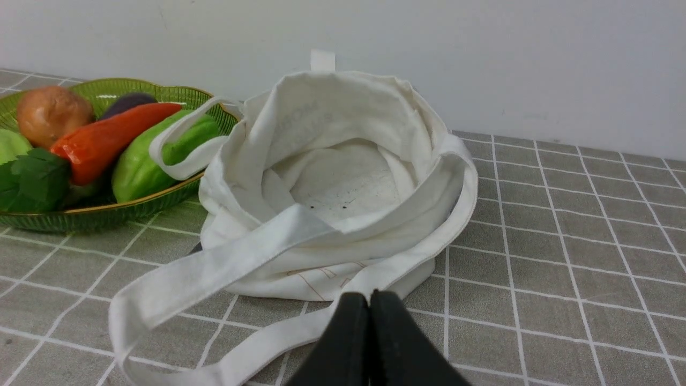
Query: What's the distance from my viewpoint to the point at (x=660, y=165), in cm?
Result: 56.4 cm.
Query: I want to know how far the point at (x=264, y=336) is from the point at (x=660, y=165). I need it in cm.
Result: 50.9 cm.
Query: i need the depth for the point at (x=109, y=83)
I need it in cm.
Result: 51.6 cm.
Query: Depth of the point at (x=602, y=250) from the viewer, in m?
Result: 0.422 m.
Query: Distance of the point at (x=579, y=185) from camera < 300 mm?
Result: No.
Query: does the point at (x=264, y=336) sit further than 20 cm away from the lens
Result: Yes.
